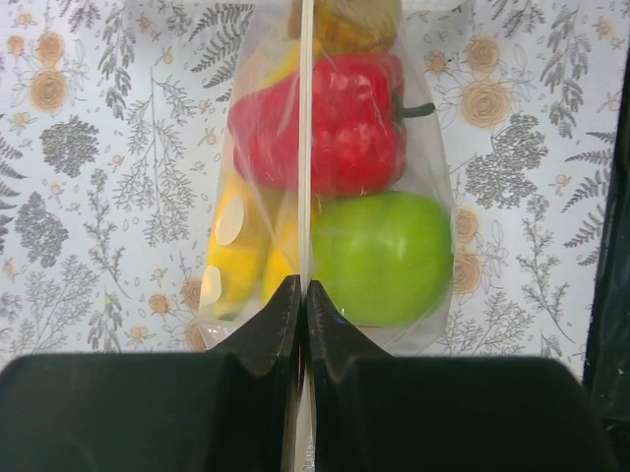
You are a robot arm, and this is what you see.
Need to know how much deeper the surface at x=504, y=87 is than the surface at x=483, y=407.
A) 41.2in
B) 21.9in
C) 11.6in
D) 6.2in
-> C)
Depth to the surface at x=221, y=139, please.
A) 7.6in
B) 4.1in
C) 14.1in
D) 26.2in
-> C)
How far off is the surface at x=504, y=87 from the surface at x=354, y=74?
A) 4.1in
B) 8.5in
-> B)
